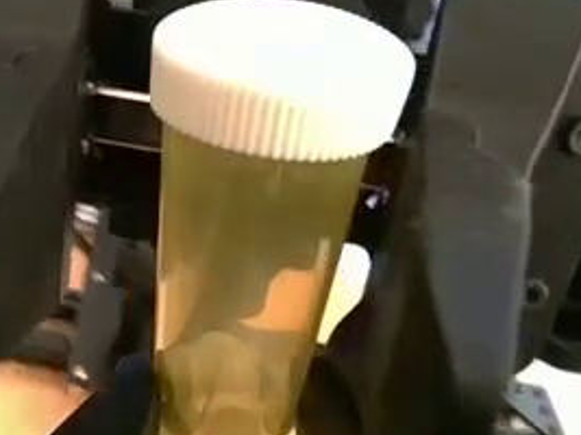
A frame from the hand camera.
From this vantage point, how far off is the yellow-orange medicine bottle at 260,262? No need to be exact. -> roughly 8 cm
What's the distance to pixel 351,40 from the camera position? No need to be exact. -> roughly 8 cm
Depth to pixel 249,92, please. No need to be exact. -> roughly 7 cm
